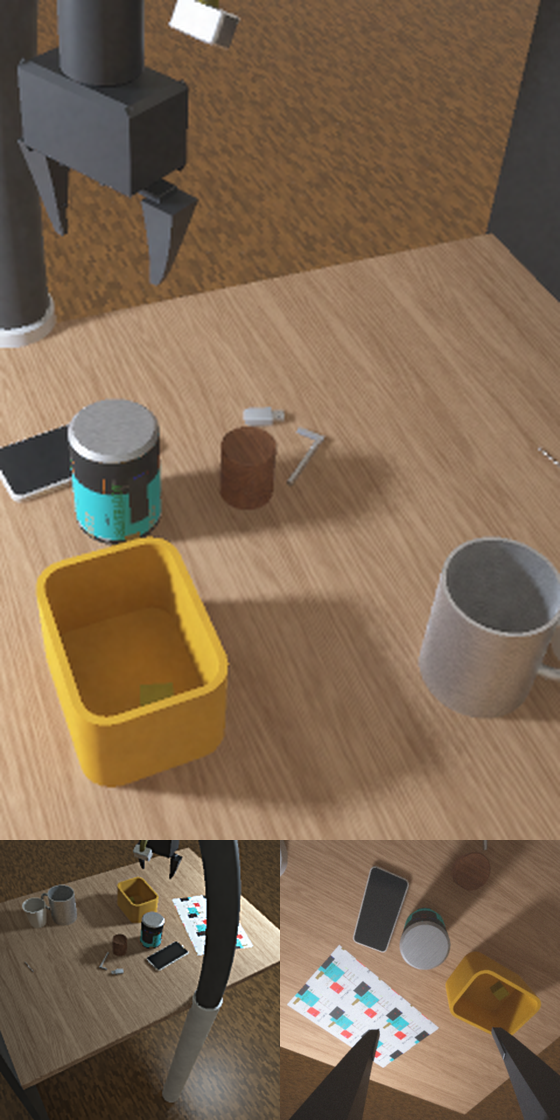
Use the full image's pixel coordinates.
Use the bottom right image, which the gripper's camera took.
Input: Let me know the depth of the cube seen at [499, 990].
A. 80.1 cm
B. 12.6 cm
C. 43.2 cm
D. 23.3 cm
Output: C
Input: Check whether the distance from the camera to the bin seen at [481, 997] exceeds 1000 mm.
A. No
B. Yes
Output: A
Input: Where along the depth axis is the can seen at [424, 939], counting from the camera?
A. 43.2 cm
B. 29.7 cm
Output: B
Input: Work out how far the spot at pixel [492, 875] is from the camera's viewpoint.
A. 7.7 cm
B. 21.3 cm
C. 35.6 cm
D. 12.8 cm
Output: C
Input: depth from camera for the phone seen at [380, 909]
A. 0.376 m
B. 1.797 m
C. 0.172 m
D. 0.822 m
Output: A
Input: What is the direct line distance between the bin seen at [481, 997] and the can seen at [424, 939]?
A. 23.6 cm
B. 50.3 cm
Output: A
